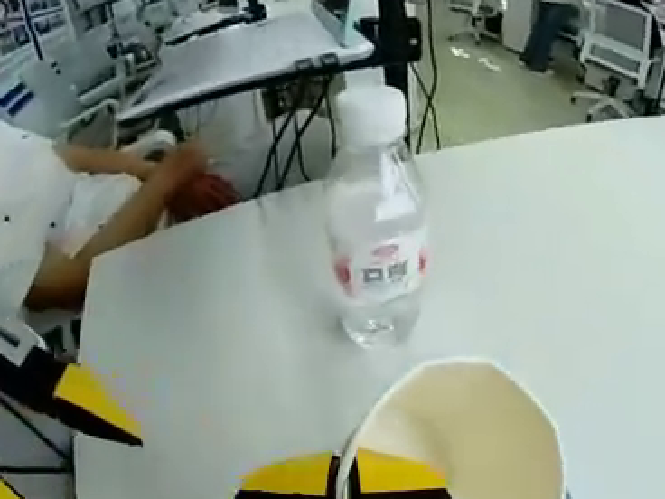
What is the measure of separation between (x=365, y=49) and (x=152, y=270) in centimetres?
30.5

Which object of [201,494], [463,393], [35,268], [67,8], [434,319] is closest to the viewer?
[463,393]

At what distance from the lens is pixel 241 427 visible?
234mm

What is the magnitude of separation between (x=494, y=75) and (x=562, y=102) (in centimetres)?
69.0

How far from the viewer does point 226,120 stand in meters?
1.500

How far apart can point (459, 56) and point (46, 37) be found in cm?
426.3

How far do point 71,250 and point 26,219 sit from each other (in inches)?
3.96

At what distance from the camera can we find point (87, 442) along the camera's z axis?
0.742 ft

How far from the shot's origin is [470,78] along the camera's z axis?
2.847 metres

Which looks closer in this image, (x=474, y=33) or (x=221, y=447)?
(x=221, y=447)

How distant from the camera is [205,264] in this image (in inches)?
13.98

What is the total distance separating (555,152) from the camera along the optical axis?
450 mm

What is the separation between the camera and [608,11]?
1734mm

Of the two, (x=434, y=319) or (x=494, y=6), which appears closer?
(x=434, y=319)

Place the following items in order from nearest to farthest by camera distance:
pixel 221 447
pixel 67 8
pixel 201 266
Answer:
pixel 221 447 → pixel 201 266 → pixel 67 8

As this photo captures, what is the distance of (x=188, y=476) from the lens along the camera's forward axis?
0.209m

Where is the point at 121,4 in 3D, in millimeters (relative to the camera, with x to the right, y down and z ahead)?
(-2410, -2908, 3267)

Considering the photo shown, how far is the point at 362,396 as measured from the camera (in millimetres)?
243

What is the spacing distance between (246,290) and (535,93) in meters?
3.157

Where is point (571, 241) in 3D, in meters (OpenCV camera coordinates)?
(0.237, -0.012, 0.327)

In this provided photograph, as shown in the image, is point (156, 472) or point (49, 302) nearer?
point (156, 472)

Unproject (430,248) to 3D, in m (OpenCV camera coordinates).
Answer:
(0.089, -0.002, 0.338)

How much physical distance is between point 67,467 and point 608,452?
1.324 feet
